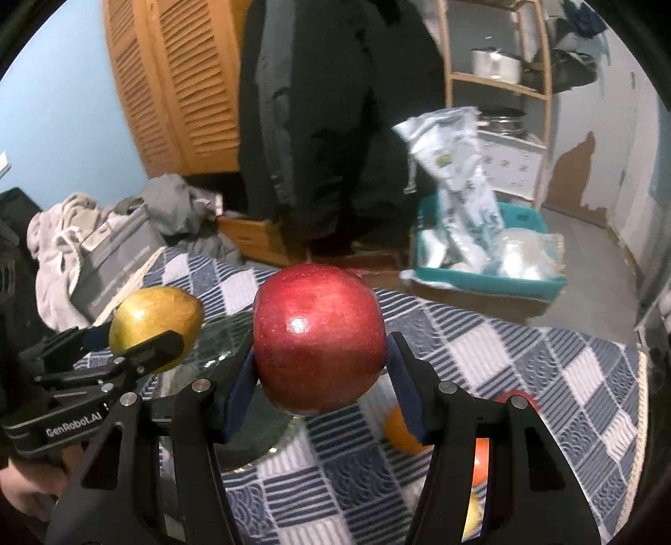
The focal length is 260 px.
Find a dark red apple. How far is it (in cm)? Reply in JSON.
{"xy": [320, 337], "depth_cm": 8.4}
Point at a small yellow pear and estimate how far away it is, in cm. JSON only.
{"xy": [154, 311], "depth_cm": 14.0}
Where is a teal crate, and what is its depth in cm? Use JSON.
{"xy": [516, 216], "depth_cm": 54.8}
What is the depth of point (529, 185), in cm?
51.2
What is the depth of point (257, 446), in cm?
26.0
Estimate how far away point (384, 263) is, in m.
0.782
